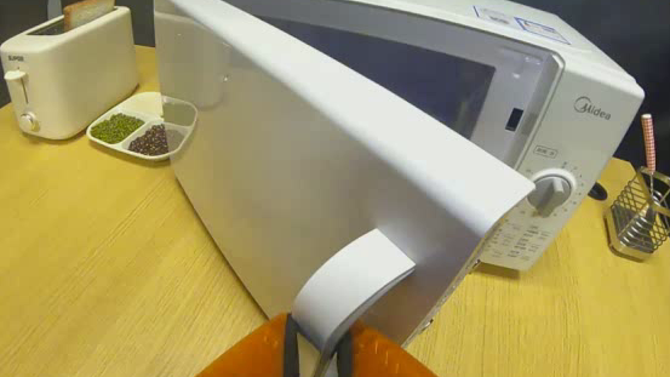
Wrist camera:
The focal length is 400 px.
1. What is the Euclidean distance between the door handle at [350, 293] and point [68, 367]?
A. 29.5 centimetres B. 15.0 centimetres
A.
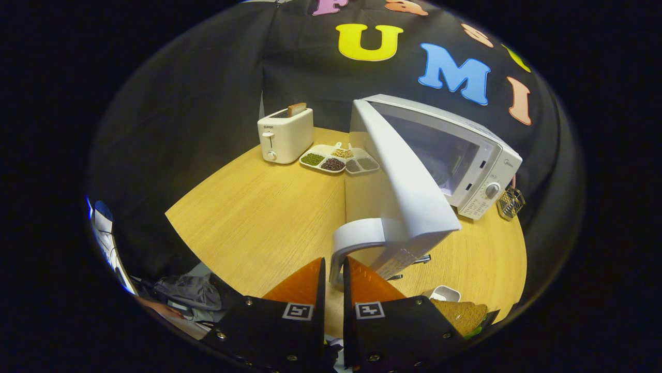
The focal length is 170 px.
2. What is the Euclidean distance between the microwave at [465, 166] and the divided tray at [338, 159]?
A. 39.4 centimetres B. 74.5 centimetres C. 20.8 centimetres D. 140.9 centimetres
A.
